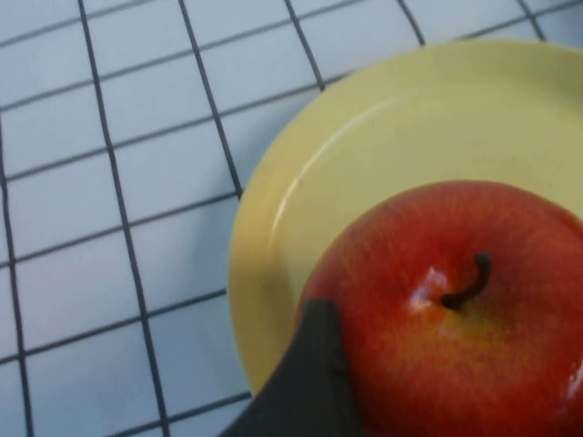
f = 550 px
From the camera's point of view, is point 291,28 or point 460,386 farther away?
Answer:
point 291,28
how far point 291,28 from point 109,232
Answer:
5 in
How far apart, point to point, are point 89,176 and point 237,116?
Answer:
3 in
